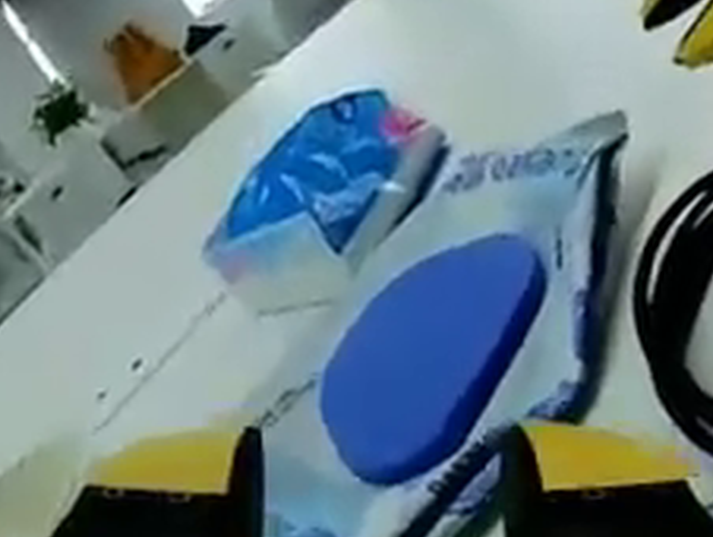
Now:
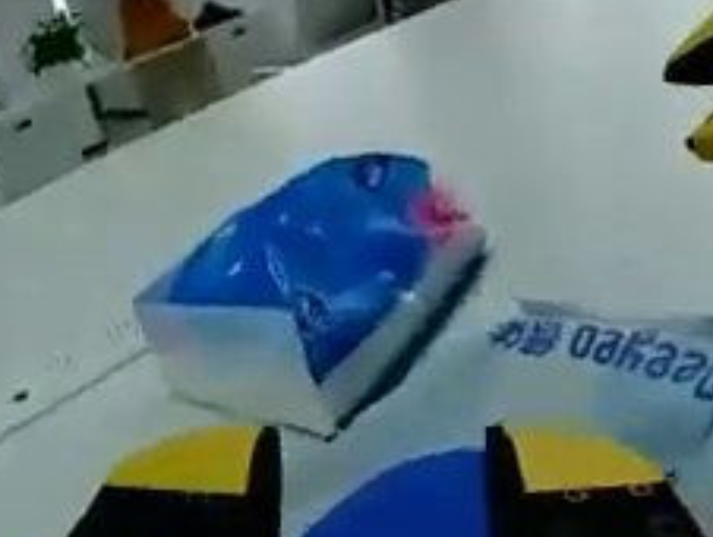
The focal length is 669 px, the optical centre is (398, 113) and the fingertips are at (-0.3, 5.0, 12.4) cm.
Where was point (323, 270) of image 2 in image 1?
[326, 179]
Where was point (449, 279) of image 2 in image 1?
[421, 168]
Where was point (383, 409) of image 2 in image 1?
[381, 251]
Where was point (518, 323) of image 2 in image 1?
[460, 174]
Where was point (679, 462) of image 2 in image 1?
[561, 220]
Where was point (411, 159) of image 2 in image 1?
[371, 92]
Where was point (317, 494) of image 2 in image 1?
[345, 315]
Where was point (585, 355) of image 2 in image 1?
[501, 177]
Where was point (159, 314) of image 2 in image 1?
[225, 251]
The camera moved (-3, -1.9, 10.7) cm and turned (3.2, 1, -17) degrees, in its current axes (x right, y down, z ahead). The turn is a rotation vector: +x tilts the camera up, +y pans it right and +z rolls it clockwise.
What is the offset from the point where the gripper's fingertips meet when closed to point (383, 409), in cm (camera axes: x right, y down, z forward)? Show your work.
Same point in image 1: (381, 251)
Lens distortion: too large to triangulate
Estimated depth ≈ 19.9 cm
Right of the camera ≈ -0.5 cm
Down from the camera ≈ 9.4 cm
From the fingertips = (right, down, depth) - fingertips = (-0.5, 9.4, 19.9) - (-0.3, 5.0, 12.4) = (-0.2, 4.4, 7.5) cm
Between the fingers? no
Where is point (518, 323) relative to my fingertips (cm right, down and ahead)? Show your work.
Same point in image 1: (460, 174)
Lens distortion: too large to triangulate
Estimated depth ≈ 22.3 cm
Right of the camera ≈ 4.2 cm
Down from the camera ≈ 7.3 cm
From the fingertips = (right, down, depth) - fingertips = (4.2, 7.3, 22.3) - (-0.3, 5.0, 12.4) = (4.5, 2.3, 9.9) cm
Between the fingers? no
